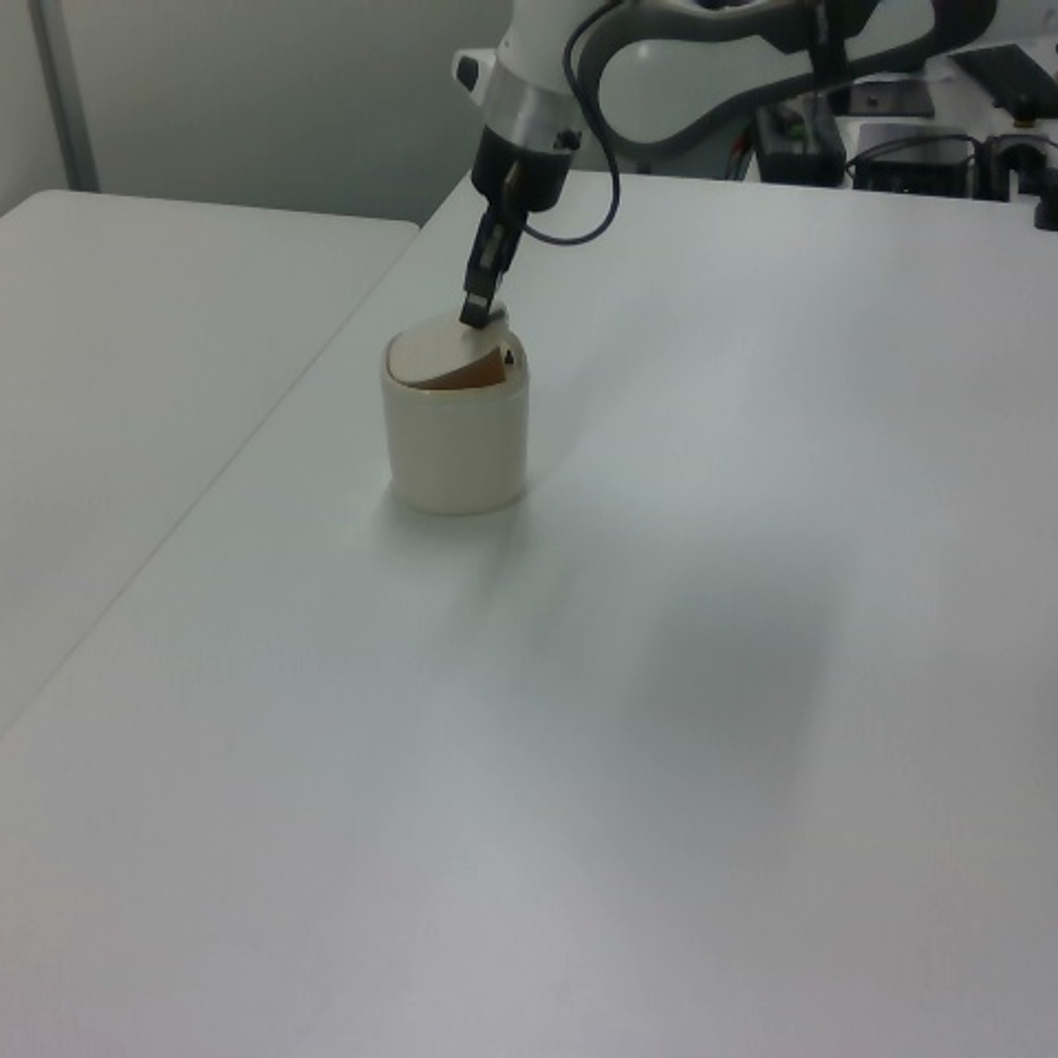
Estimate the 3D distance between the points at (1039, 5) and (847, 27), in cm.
11.6
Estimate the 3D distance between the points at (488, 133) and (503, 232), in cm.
7.7
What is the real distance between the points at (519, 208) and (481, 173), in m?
0.041
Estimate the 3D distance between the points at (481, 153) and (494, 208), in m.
0.044
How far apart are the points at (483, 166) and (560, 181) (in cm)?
6.2
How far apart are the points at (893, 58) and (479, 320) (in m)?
0.417
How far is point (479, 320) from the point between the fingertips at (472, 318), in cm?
1.5
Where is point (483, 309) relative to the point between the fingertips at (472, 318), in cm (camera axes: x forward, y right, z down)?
-1.7, 0.8, -0.5
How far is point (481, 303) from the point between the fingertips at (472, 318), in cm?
3.0
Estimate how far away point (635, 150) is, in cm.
90.9
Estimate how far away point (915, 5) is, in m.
0.817
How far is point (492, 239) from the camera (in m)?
1.075
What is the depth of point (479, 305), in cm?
114.8
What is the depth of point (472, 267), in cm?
107.6
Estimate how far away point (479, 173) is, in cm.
106.4
